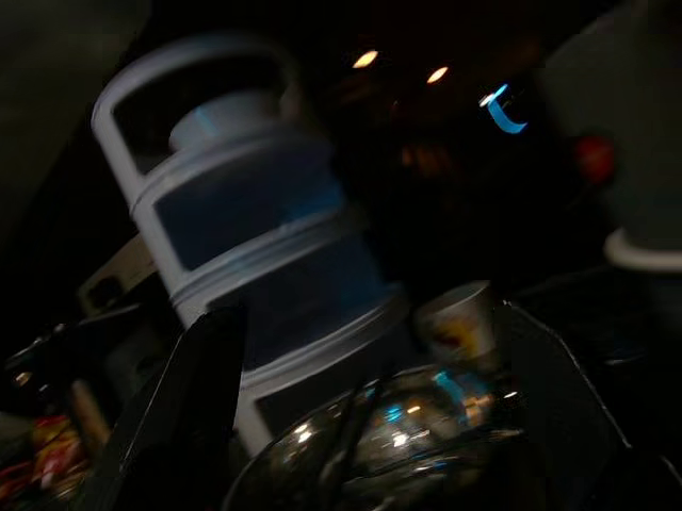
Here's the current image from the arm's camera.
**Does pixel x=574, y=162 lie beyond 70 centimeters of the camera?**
No

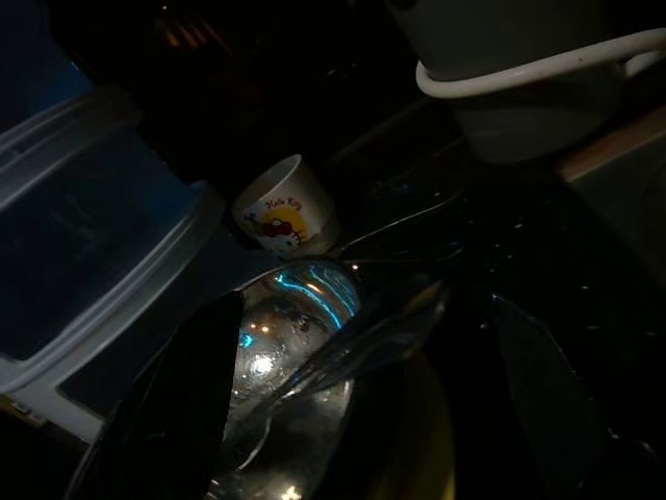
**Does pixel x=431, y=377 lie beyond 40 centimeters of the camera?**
No

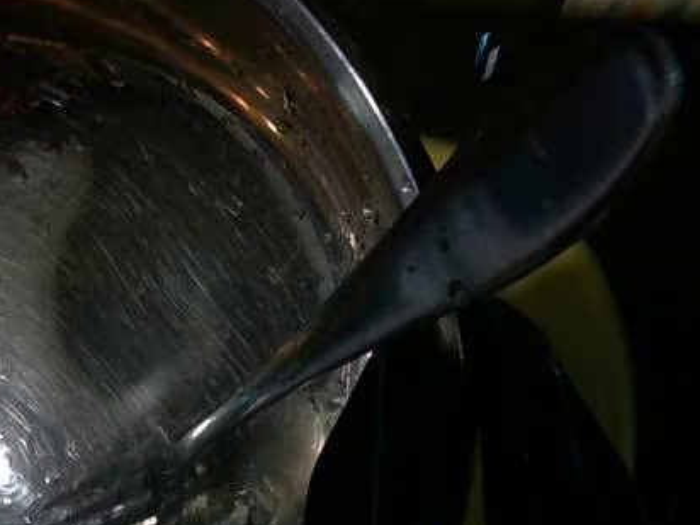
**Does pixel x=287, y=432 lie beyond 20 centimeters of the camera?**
No

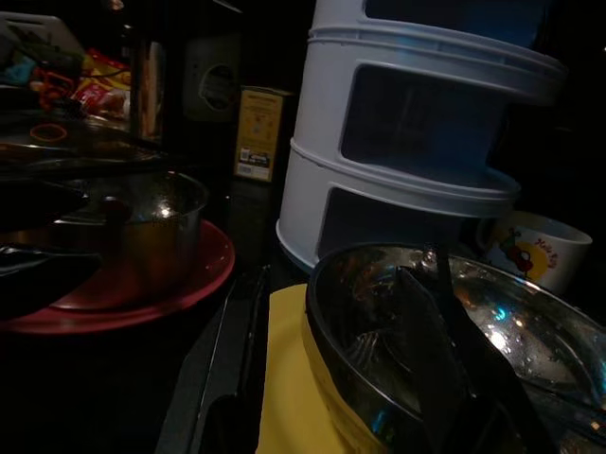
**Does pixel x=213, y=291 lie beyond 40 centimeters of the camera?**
No

